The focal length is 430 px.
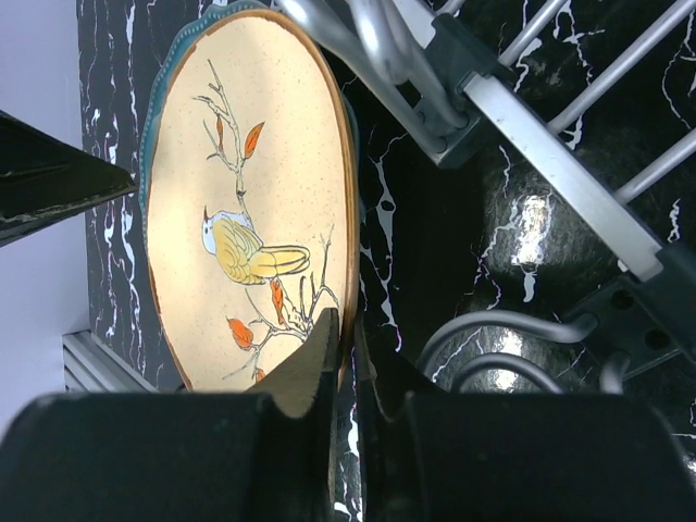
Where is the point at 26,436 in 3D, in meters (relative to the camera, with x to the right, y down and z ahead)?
(-0.025, 0.013, 0.032)

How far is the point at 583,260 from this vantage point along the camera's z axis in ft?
0.477

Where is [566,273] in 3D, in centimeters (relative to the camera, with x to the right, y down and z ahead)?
(7.5, 0.3, 14.9)

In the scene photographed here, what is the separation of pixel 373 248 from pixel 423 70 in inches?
4.73

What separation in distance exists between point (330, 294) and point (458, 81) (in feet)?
0.338

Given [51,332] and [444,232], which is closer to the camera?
[444,232]

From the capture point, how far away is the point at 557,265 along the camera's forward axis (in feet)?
0.495

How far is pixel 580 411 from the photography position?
0.033 m

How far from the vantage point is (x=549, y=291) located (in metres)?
0.154

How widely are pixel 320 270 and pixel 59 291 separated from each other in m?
0.491

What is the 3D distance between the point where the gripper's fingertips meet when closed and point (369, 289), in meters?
0.060

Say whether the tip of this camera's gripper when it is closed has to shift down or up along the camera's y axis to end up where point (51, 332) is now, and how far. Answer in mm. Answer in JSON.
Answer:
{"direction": "down", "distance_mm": 64}

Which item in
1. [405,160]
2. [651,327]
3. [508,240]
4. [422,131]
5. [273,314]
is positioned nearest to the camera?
[651,327]

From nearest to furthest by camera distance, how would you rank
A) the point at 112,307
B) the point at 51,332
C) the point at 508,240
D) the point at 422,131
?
the point at 422,131 → the point at 508,240 → the point at 112,307 → the point at 51,332

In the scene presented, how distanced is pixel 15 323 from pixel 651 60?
0.628m

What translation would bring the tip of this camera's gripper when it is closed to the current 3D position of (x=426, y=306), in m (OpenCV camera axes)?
(0.035, -0.002, 0.039)

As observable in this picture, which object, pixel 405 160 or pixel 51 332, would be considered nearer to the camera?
pixel 405 160

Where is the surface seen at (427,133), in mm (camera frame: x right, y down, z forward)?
(20, -34, 110)

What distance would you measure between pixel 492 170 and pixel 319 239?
7.5 cm

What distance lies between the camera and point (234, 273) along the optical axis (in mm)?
229

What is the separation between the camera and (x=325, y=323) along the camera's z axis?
12.8 centimetres

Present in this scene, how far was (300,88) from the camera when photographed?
0.179 m

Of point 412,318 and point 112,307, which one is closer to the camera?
point 412,318

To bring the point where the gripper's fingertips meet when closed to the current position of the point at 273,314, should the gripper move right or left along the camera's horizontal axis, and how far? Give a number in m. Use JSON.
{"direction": "left", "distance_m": 0.037}

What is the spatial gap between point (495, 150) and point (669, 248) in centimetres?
9.6

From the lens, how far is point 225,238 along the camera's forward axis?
0.232 metres

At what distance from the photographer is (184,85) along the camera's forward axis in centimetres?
24.3
